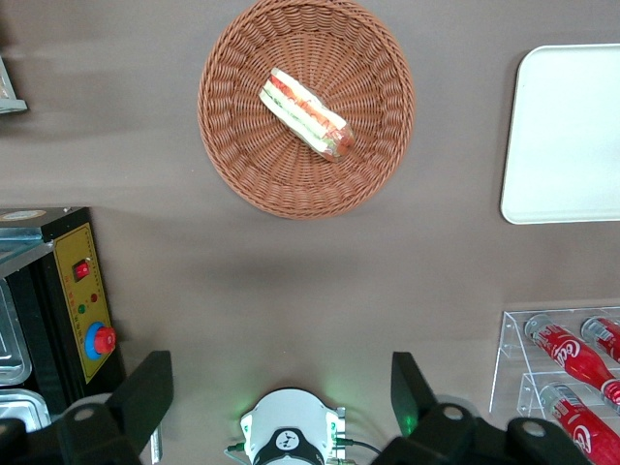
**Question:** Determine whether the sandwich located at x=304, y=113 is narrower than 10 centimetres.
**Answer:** yes

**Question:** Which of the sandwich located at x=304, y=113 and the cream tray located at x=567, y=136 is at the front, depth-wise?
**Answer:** the sandwich

